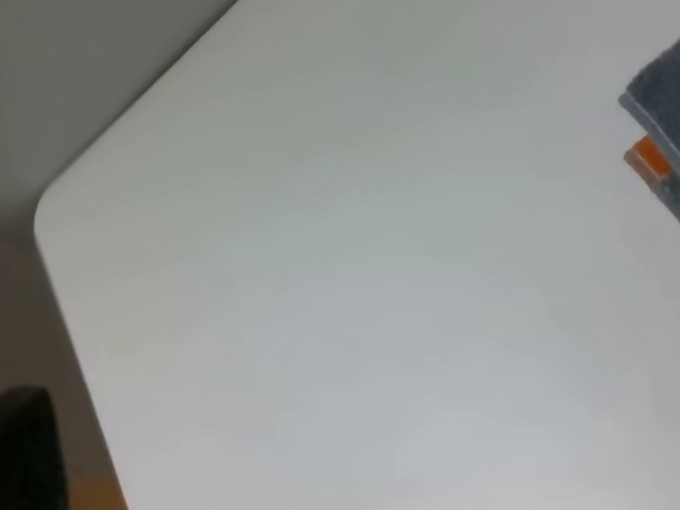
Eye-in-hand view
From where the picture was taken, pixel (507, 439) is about 14.5 in away.
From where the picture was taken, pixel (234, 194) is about 18.6 in away.
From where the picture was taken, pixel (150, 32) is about 19.9 in away.
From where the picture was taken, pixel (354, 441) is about 16.0 in away.
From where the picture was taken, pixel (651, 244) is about 13.8 in away.
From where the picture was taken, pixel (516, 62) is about 15.5 in away.
